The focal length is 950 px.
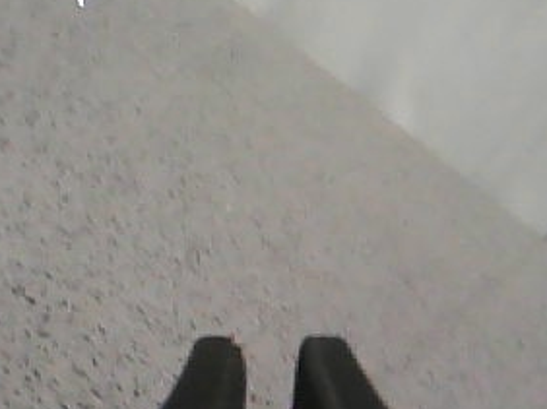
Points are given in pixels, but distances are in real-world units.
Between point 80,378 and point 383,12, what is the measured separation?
44.5 centimetres

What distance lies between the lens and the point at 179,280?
311 millimetres

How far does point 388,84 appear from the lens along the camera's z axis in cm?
65.5

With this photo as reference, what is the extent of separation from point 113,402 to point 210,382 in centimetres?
15.4

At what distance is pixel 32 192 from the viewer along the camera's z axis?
29.1 centimetres

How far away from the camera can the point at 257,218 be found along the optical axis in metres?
0.387

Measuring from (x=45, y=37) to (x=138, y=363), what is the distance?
0.169 meters

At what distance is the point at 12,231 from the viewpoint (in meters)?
0.269

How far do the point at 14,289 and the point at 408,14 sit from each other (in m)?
0.440

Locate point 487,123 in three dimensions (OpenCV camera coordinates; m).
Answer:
(0.149, -0.057, 0.660)

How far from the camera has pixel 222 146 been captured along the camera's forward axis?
0.419 m

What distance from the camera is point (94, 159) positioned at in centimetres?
33.2

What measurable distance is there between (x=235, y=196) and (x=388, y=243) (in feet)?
0.365

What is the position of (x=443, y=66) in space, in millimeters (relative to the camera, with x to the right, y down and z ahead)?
(116, -94, 646)

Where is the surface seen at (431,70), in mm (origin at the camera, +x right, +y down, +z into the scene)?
(108, -91, 648)

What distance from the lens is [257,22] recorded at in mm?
619

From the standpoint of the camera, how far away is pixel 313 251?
40.0 centimetres

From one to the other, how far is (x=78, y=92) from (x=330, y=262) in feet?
0.414
